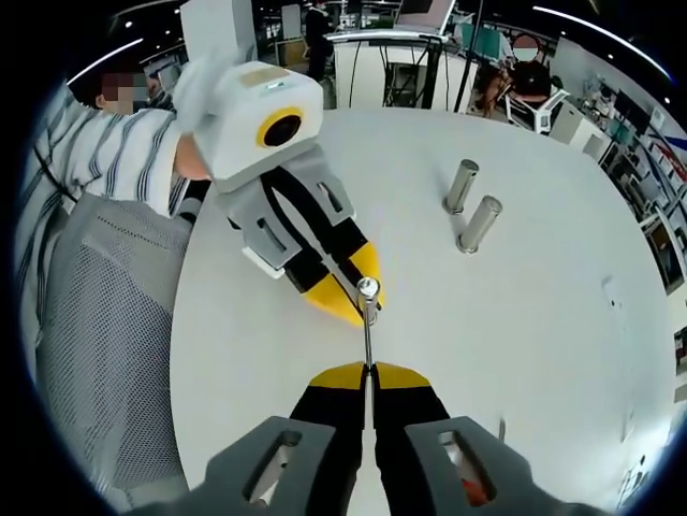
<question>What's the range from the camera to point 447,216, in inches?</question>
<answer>approximately 9.4 inches</answer>
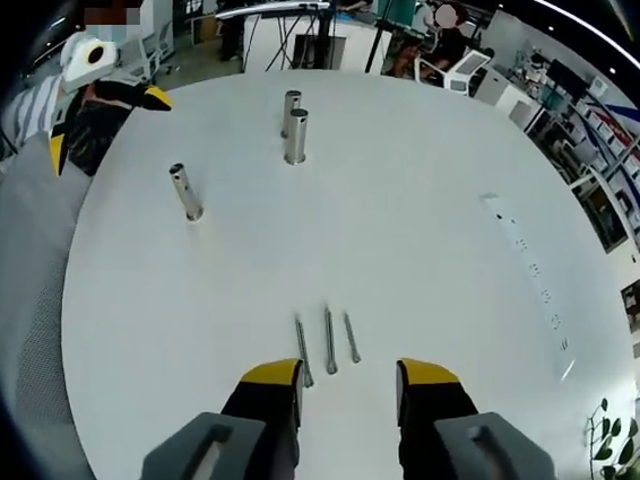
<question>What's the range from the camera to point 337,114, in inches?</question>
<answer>approximately 13.6 inches</answer>
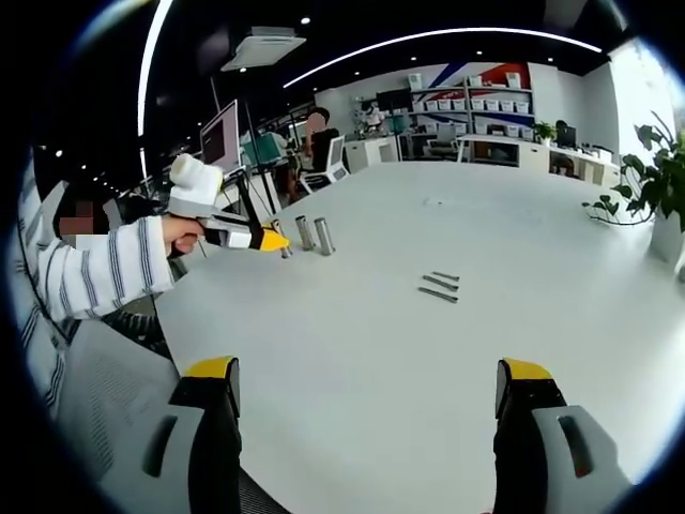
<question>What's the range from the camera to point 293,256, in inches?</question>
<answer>approximately 16.5 inches</answer>
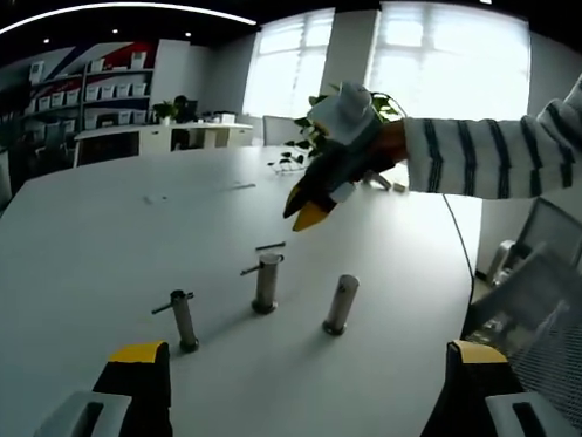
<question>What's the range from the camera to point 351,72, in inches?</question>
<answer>approximately 96.4 inches</answer>
